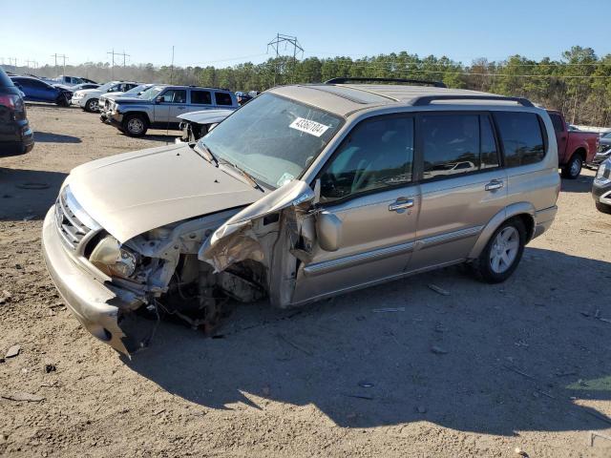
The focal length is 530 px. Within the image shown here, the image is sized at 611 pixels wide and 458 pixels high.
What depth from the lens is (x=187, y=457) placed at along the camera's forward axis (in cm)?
283

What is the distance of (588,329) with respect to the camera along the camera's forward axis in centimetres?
495

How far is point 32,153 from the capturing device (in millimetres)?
11352

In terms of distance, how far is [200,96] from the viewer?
734 inches

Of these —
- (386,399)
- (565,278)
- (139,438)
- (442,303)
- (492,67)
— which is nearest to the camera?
(139,438)

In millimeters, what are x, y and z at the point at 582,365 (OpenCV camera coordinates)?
(2245, 1109, 4266)

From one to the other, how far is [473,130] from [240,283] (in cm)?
276

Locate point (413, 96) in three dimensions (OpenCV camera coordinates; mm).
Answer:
(999, -1219, 4855)

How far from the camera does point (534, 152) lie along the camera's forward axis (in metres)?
5.75

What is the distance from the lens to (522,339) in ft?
15.1

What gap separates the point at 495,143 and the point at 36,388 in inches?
179

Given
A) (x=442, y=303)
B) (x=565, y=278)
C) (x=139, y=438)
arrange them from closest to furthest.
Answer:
(x=139, y=438)
(x=442, y=303)
(x=565, y=278)

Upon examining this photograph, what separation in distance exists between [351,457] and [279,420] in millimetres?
501

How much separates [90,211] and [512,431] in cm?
314

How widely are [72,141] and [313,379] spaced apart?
12569mm

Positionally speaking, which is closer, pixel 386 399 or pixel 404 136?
pixel 386 399

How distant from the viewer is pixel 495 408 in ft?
11.7

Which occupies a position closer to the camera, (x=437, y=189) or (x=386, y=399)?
(x=386, y=399)

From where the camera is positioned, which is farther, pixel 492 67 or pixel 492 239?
pixel 492 67

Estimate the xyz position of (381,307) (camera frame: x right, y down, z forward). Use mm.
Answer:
(703, 729, 4879)

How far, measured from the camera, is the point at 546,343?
4.58 m

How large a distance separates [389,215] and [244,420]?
2.05 metres

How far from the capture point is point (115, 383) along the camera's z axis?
338cm
